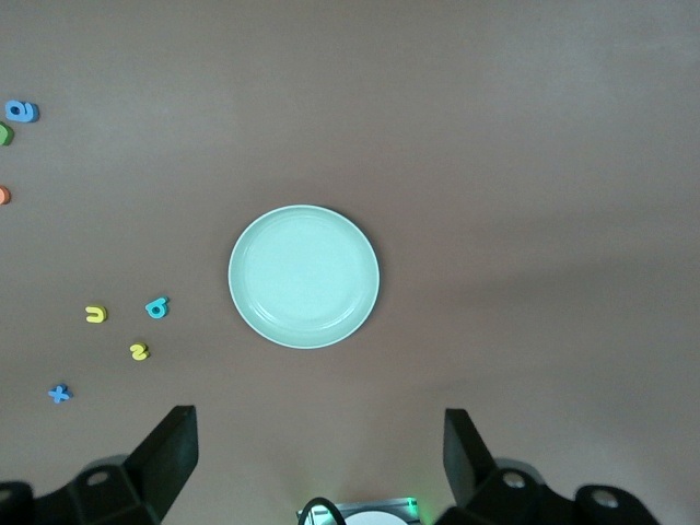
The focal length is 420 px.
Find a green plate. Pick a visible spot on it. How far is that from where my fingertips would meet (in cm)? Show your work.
Where the fingertips would meet: at (324, 418), depth ≈ 16.4 cm
Green plate: at (304, 278), depth ≈ 58.1 cm
Ahead = object depth - fingertip depth = 58.1 - 16.4 = 41.7 cm
Right of the fingertips ≈ -5.5 cm
Down from the fingertips ≈ -4.0 cm
Distance = sqrt(ahead^2 + right^2 + down^2) = sqrt(41.7^2 + (-5.5)^2 + (-4.0)^2) = 42.3 cm
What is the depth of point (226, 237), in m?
0.569
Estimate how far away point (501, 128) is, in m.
0.530
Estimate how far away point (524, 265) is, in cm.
57.9
